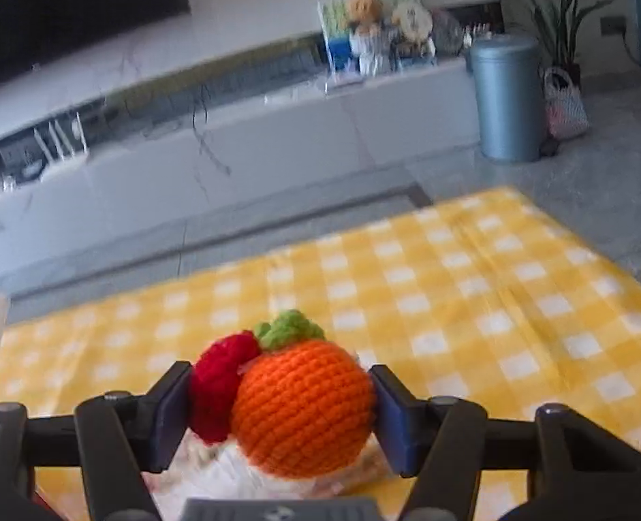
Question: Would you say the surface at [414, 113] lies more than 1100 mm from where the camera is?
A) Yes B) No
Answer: A

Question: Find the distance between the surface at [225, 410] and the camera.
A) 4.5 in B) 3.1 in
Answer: A

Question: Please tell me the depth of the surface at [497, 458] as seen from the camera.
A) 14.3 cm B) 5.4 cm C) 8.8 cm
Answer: C

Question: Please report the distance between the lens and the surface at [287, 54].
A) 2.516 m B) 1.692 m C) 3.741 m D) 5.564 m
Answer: B

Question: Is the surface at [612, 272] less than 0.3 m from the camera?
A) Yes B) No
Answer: B

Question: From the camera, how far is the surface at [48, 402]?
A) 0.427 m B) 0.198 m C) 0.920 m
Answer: A

